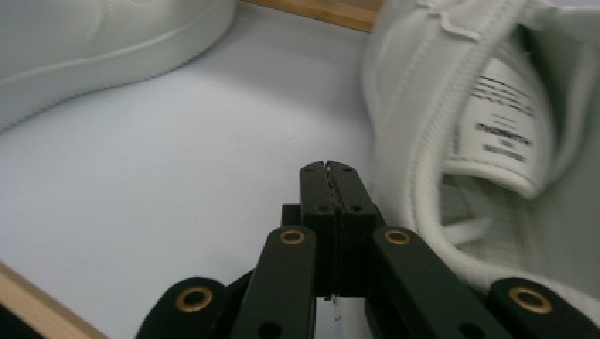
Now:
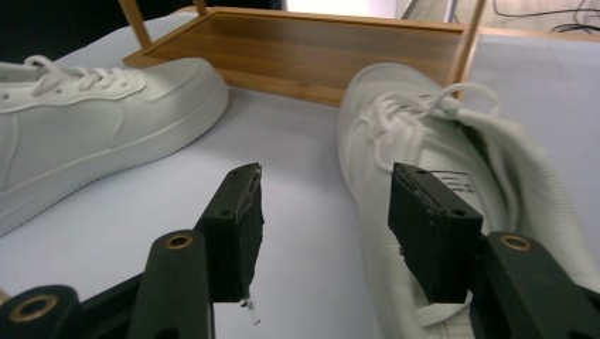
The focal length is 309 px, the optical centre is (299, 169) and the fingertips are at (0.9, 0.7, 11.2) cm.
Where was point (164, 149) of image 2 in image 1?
[156, 65]
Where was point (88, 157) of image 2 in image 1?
[59, 66]
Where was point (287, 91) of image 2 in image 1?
[307, 7]
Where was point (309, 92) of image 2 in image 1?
[332, 11]
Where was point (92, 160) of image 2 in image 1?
[64, 71]
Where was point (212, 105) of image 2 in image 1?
[216, 16]
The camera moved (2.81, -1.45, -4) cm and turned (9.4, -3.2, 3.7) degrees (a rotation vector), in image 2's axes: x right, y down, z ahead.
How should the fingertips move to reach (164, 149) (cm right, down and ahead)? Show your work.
Match in image 1: (156, 65)
Lens distortion: small
Without the rotation = (156, 65) rotated by (-9.4, 3.2, -3.7) degrees = (177, 129)
Parallax in y = 129 − 149 = -20 px
Pixels from centre = 129 − 169 = -40 px
Depth = (focal length × move down − pixels from centre × move ahead) / parallax = (309 × (-1.45) − (-40) × (-4)) / (-20) = (-448.05 − 160) / (-20) = -608.05 / (-20) = 30.4 cm
Right of the camera = (x − centre x) × depth / focal length = (164 − 299) × 30.4 / 309 = -13.3 cm
Down from the camera = (y − centre y) × depth / focal length = (149 − 169) × 30.4 / 309 = -2.0 cm
Offset = (right, down, depth) − fingertips = (-13.3, -2.0, 30.4) − (0.9, 0.7, 11.2) = (-14.2, -2.7, 19.2) cm
Between the fingers? no
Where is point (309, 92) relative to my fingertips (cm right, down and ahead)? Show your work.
Match in image 1: (332, 11)
Lens distortion: small
Without the rotation = (332, 11) rotated by (-9.4, 3.2, -3.7) degrees = (339, 68)
Parallax in x = 339 − 309 = 30 px
Pixels from centre = 339 − 299 = 40 px
Depth = (focal length × move right − pixels from centre × move ahead) / parallax = (309 × 2.81 − 40 × (-4)) / 30 = (868.29 − (-160)) / 30 = 1028.29 / 30 = 34.3 cm
Right of the camera = (x − centre x) × depth / focal length = (309 − 299) × 34.3 / 309 = 1.1 cm
Down from the camera = (y − centre y) × depth / focal length = (92 − 169) × 34.3 / 309 = -8.5 cm
Offset = (right, down, depth) − fingertips = (1.1, -8.5, 34.3) − (0.9, 0.7, 11.2) = (0.2, -9.2, 23.1) cm
Between the fingers? no
